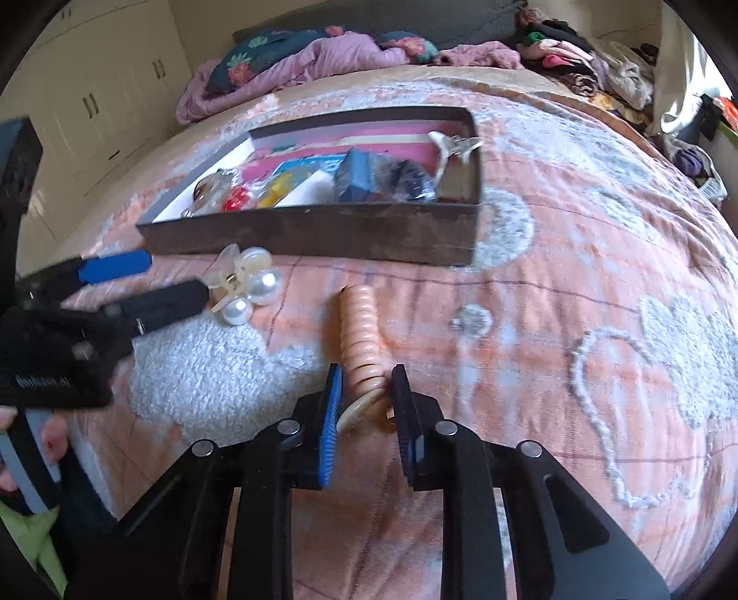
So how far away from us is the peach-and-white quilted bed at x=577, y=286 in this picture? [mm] 122 mm
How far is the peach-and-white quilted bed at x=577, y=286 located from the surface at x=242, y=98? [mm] 1658 mm
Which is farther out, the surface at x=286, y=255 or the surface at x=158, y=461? The surface at x=286, y=255
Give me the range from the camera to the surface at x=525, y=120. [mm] 314 mm
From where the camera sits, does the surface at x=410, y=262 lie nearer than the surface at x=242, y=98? Yes
